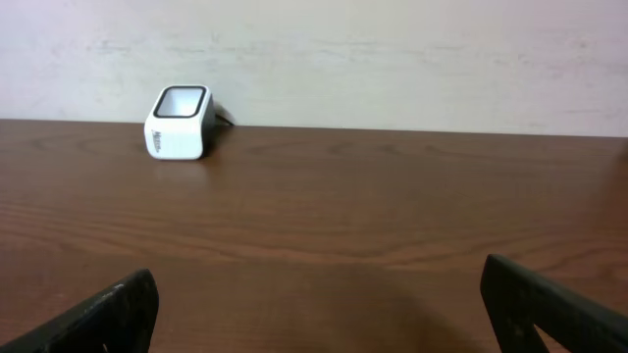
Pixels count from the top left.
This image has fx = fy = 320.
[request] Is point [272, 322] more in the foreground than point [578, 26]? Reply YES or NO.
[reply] YES
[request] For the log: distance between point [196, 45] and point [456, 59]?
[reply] 44.6 centimeters
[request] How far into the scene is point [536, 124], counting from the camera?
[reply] 58.2 centimeters
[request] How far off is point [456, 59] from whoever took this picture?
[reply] 53.5 centimeters
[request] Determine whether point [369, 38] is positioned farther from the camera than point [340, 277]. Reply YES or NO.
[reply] YES
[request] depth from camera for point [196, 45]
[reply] 55.0 centimeters
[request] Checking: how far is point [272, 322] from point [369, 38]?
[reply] 45.6 centimeters
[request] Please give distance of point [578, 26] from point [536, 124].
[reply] 16.3 centimeters
